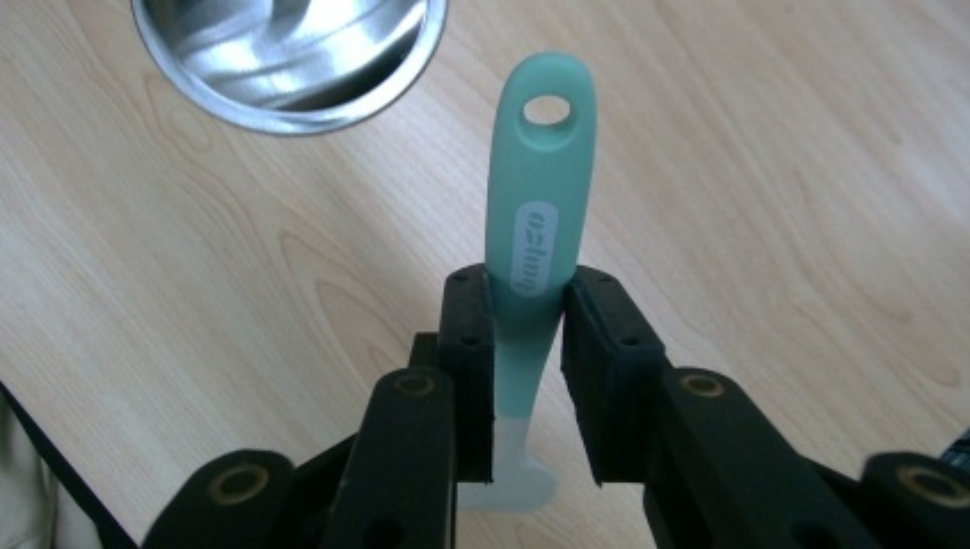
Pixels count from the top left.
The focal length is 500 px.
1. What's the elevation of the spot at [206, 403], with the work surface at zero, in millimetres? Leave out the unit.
0
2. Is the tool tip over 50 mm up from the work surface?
Yes
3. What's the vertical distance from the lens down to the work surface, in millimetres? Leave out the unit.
238
